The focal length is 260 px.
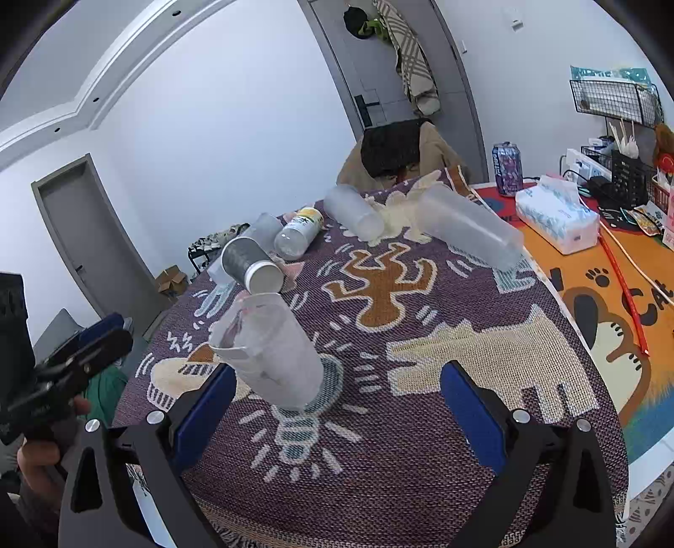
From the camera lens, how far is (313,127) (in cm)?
153.5

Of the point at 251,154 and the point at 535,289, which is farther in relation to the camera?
the point at 251,154

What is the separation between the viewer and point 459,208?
1.043 ft

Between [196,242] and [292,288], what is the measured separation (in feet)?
6.774

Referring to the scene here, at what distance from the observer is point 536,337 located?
7.51 inches

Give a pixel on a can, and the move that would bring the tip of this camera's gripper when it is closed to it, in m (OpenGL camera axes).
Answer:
(508, 169), offset (0.348, 0.280, -0.271)

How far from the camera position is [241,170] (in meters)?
1.761

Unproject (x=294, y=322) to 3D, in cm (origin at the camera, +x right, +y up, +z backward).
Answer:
(-3.3, -2.6, -20.3)

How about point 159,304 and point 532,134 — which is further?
point 159,304

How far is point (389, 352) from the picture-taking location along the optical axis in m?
0.255

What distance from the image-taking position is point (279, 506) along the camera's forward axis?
6.02 inches

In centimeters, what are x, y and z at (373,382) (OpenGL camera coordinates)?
(3.4, -8.9, -23.2)

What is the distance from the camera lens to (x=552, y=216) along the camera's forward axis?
0.264m

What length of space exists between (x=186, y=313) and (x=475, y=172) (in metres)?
1.941

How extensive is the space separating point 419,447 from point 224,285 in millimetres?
482

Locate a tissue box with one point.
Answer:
(556, 218)

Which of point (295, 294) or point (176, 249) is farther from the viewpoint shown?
point (176, 249)

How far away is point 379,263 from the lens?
15.46 inches

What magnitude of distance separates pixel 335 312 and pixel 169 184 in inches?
91.97
